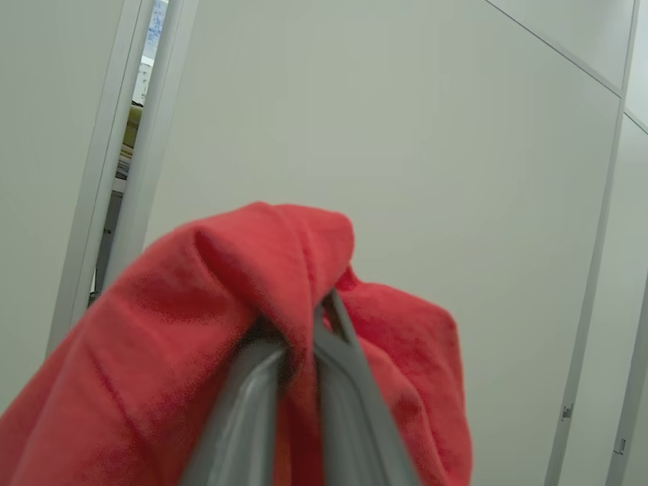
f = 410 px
the surface at x=322, y=31 distance from the surface at x=489, y=408: 782 mm
the surface at x=271, y=97 distance from the surface at x=624, y=107: 900 mm
the surface at x=26, y=351 distance from the surface at x=7, y=126: 247 mm
camera range to the surface at x=624, y=107: 986 mm
